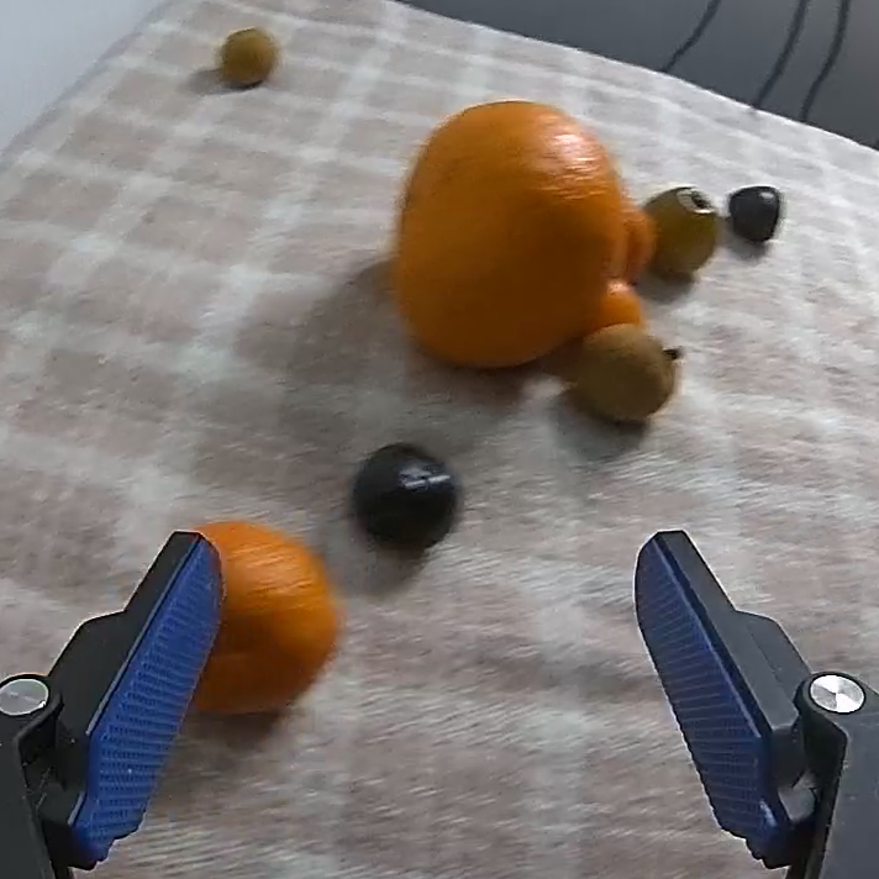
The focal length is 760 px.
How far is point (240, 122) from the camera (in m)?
0.284
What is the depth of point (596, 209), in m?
0.183
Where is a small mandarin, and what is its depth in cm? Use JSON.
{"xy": [267, 632], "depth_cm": 12.4}
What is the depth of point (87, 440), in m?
0.172
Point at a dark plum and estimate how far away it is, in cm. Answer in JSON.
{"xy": [405, 496], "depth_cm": 16.2}
